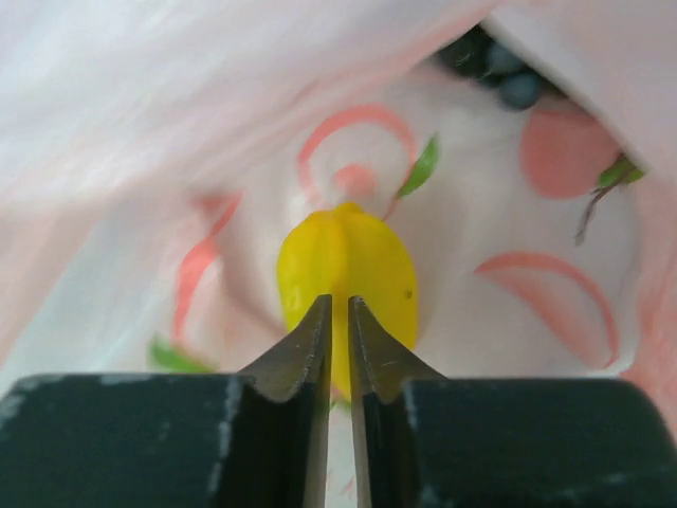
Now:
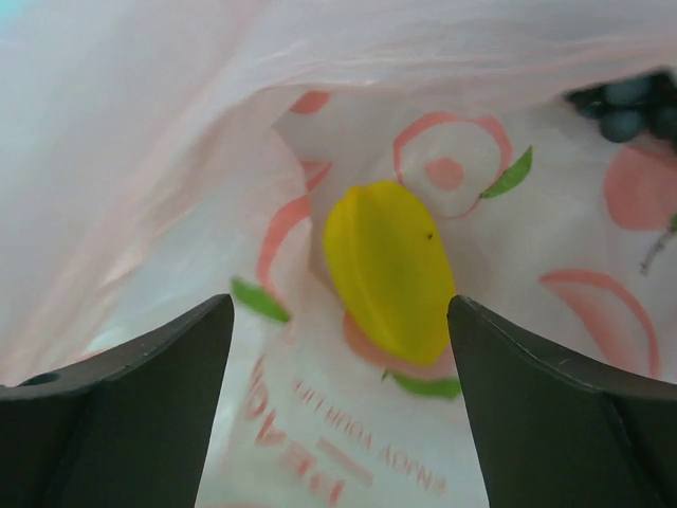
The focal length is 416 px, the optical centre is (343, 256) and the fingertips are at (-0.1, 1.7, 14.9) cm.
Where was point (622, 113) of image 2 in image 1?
[515, 79]
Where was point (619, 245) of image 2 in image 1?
[550, 218]
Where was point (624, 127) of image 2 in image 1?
[522, 93]
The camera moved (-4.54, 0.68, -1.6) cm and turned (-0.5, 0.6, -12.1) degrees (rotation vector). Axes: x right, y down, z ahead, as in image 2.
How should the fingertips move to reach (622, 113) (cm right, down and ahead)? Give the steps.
Match in image 1: (515, 79)
Lens distortion: small
Without the rotation = (515, 79) rotated by (0.5, -0.6, 12.1) degrees = (544, 115)
Parallax in x = 544 - 622 = -78 px
Pixels from centre = 544 - 343 = 201 px
Depth = (focal length * move right - pixels from centre * move ahead) / parallax = (416 * (-4.54) - 201 * (-1.6)) / (-78) = (-1888.64 - (-321.6)) / (-78) = -1567.04 / (-78) = 20.1 cm
Right of the camera ~ 13.7 cm
Down from the camera ~ -7.0 cm
Offset = (right, down, depth) - fingertips = (13.7, -7.0, 20.1) - (-0.1, 1.7, 14.9) = (13.8, -8.7, 5.2) cm
If I closed now, would that point be between the fingertips? no
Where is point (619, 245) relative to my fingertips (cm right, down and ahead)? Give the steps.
Match in image 1: (550, 218)
Lens distortion: small
Without the rotation = (550, 218) rotated by (0.5, -0.6, 12.1) degrees = (548, 258)
Parallax in x = 548 - 619 = -71 px
Pixels from centre = 548 - 343 = 205 px
Depth = (focal length * move right - pixels from centre * move ahead) / parallax = (416 * (-4.54) - 205 * (-1.6)) / (-71) = (-1888.64 - (-328)) / (-71) = -1560.64 / (-71) = 22.0 cm
Right of the camera ~ 14.8 cm
Down from the camera ~ -0.6 cm
Offset = (right, down, depth) - fingertips = (14.8, -0.6, 22.0) - (-0.1, 1.7, 14.9) = (14.9, -2.3, 7.1) cm
If I closed now, would that point be between the fingertips? no
